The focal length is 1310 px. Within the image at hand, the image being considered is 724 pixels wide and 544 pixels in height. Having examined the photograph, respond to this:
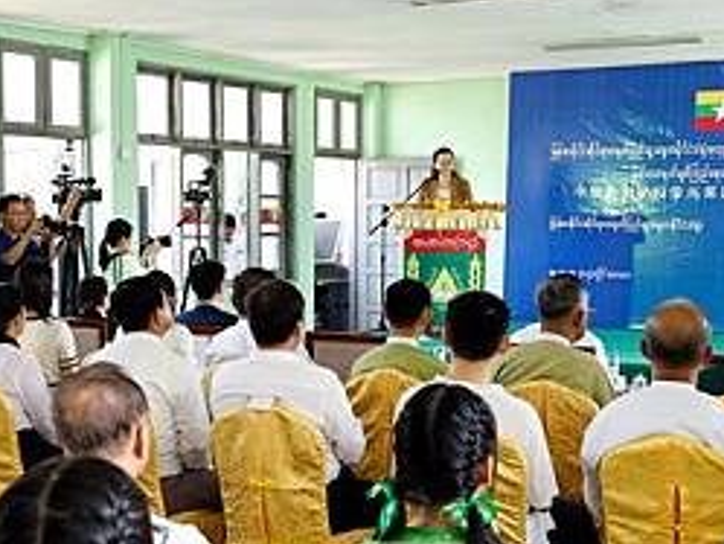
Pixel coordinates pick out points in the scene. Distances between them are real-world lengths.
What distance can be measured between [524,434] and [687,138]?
10318 mm

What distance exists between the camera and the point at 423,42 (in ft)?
36.8

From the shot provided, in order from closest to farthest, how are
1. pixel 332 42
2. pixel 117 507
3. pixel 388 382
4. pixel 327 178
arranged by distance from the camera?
pixel 117 507, pixel 388 382, pixel 332 42, pixel 327 178

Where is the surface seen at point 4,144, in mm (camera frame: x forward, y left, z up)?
(9263, 2558, 924)

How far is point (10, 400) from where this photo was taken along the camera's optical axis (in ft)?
15.5

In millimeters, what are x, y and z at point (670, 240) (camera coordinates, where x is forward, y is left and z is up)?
(13480, -2983, 283)

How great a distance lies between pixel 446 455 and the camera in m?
2.21

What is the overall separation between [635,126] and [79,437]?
11.6 m

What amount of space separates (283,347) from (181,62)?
7.45m

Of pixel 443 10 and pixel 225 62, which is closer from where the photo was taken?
pixel 443 10

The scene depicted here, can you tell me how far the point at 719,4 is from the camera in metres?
9.37

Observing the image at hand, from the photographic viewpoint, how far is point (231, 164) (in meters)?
12.3

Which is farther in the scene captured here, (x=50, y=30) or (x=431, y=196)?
(x=431, y=196)

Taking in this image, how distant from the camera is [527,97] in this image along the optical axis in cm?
1404

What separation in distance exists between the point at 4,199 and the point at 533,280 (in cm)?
675

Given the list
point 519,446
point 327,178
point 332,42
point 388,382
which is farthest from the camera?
point 327,178

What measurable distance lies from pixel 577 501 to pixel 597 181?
32.4ft

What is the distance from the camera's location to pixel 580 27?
10.5 meters

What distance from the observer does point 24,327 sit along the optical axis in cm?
534

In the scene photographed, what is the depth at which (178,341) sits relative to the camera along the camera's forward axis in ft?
17.3

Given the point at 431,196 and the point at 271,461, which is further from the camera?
the point at 431,196

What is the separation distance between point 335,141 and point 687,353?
35.8 ft

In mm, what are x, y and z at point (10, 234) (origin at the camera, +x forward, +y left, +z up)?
(8812, 2405, 269)
